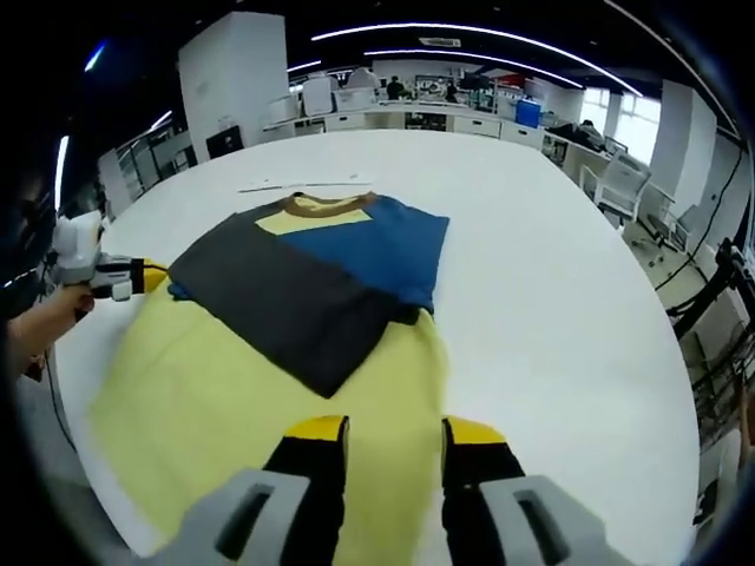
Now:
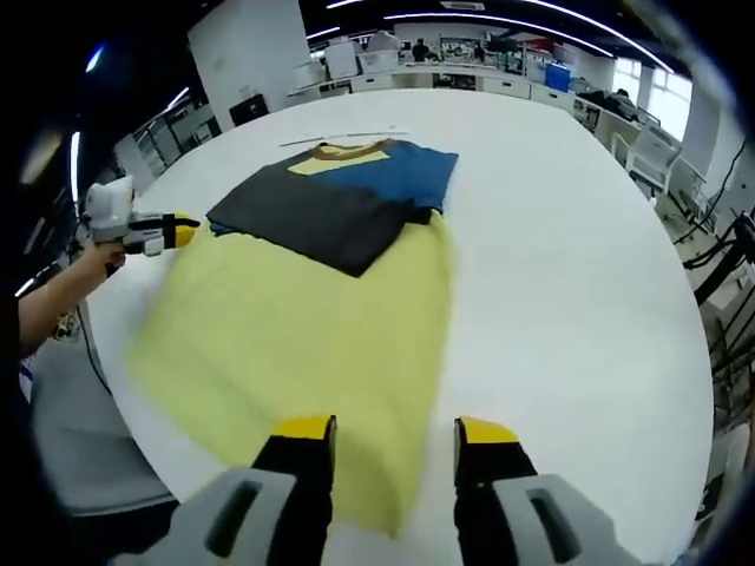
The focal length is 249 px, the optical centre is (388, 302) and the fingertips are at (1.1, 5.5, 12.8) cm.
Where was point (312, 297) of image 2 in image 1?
[271, 410]
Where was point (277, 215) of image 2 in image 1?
[241, 287]
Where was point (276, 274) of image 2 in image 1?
[232, 369]
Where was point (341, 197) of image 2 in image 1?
[314, 274]
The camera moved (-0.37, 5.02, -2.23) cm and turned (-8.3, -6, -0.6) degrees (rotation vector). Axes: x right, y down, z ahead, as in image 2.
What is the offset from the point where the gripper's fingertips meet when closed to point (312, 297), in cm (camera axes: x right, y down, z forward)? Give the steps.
Same point in image 1: (271, 410)
Lens distortion: too large to triangulate
Depth ≈ 18.4 cm
Right of the camera ≈ -5.9 cm
Down from the camera ≈ -0.4 cm
From the fingertips = (right, down, depth) - fingertips = (-5.9, -0.4, 18.4) - (1.1, 5.5, 12.8) = (-7.0, -5.9, 5.6) cm
Between the fingers? no
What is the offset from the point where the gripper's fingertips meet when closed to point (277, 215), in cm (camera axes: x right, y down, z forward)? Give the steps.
Same point in image 1: (241, 287)
Lens distortion: too large to triangulate
Depth ≈ 25.4 cm
Right of the camera ≈ -12.8 cm
Down from the camera ≈ -10.1 cm
From the fingertips = (right, down, depth) - fingertips = (-12.8, -10.1, 25.4) - (1.1, 5.5, 12.8) = (-13.9, -15.6, 12.6) cm
Between the fingers? no
